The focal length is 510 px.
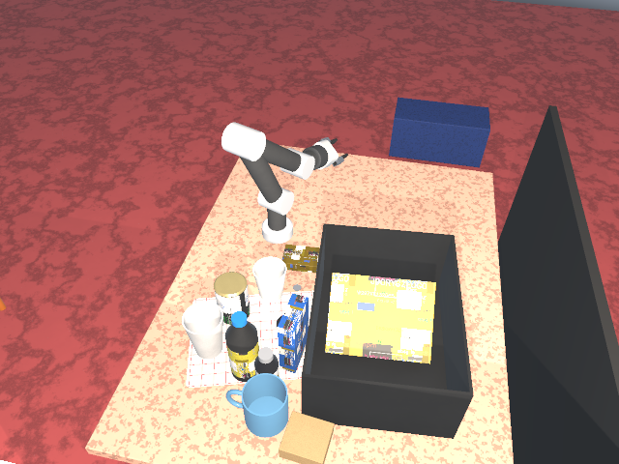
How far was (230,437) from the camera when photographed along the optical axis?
1001mm

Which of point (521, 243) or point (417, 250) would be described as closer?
point (417, 250)

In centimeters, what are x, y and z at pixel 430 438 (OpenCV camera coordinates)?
(23.7, 40.4, 100.3)

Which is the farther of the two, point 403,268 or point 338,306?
point 403,268

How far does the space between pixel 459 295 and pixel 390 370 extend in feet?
0.736

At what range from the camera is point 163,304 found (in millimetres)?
1234

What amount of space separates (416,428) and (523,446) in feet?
1.290

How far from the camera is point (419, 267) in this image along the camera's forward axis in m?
1.249

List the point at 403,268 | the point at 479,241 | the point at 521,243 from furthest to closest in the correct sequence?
the point at 521,243 > the point at 479,241 > the point at 403,268

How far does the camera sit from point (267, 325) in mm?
1192

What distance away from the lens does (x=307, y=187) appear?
1.560 metres

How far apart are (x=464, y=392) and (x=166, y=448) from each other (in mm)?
568

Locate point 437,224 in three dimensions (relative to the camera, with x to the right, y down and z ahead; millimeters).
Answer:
(361, -20, 1444)

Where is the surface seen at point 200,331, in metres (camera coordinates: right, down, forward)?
(-0.242, 0.221, 1.142)

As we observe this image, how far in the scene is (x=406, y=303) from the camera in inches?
42.80

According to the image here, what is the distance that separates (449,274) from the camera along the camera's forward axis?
1159mm

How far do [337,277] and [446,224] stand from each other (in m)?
0.487

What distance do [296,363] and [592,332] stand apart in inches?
22.57

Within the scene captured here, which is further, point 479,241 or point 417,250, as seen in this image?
point 479,241

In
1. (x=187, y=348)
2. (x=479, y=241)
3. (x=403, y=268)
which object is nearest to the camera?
(x=187, y=348)

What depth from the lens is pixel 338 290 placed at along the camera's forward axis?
1100 mm

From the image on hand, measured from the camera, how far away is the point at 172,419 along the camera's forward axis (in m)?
1.027

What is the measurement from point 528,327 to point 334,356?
0.542 metres
